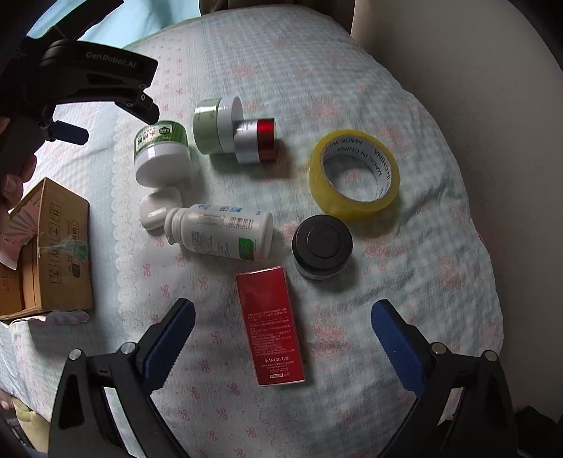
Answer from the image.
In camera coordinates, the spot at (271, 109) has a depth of 26.2 cm.
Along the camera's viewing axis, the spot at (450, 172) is 24.8 cm out.
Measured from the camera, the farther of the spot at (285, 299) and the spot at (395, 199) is the spot at (395, 199).
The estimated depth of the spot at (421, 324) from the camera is 19.2 cm.
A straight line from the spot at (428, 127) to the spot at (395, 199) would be 17.5 cm long.
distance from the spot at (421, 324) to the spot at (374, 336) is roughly 6.4 cm
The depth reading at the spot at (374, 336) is 18.9 cm.
